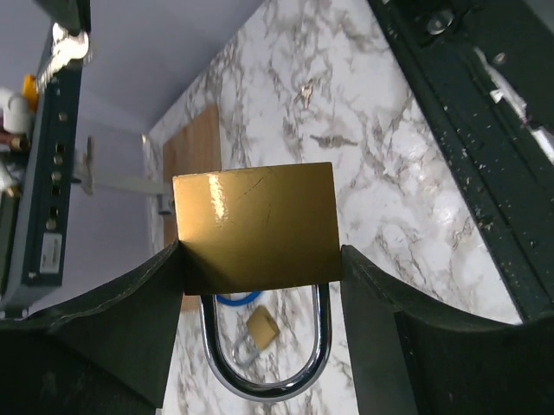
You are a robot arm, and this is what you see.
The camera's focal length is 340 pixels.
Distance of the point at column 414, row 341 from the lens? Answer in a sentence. From the lens, the point at column 414, row 341 is about 3 in away.
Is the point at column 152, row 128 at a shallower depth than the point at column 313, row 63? nope
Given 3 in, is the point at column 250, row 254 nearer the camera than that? nope
